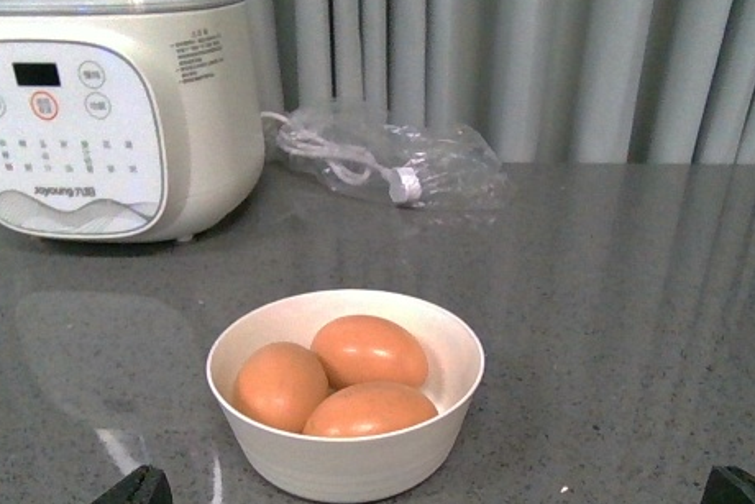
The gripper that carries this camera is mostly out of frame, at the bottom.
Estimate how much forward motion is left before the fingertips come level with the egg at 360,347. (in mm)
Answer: It's 180 mm.
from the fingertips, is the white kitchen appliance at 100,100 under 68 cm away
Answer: yes
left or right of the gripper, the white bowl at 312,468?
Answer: Should be left.
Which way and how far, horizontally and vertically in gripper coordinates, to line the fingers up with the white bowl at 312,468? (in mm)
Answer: The gripper should go 30 mm left and 93 mm down.
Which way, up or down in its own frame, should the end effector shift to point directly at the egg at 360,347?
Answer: In the end effector's frame, the vertical direction toward the egg at 360,347 is down.
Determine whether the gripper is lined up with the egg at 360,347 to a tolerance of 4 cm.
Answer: no
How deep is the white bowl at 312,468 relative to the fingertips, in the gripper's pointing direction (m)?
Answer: Close to 0.110 m.
